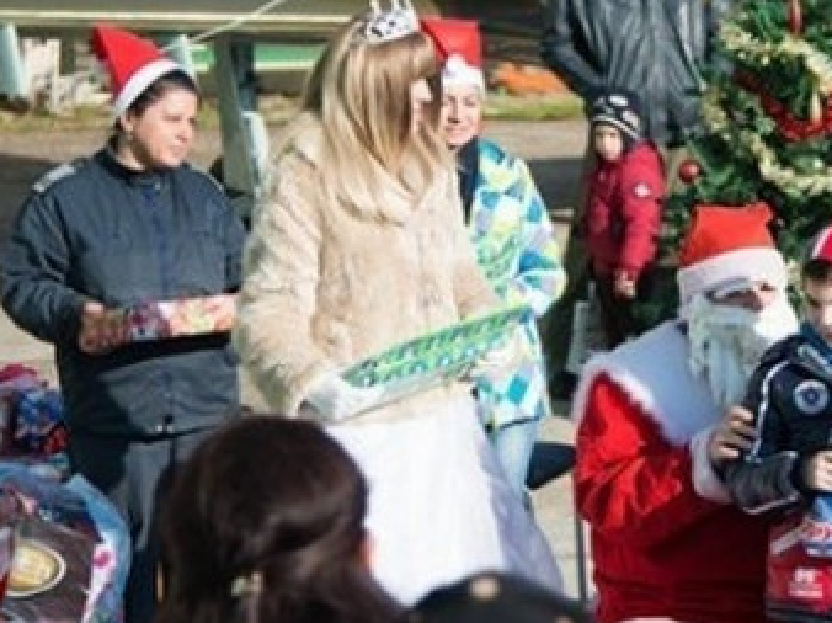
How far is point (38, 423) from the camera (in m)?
8.211
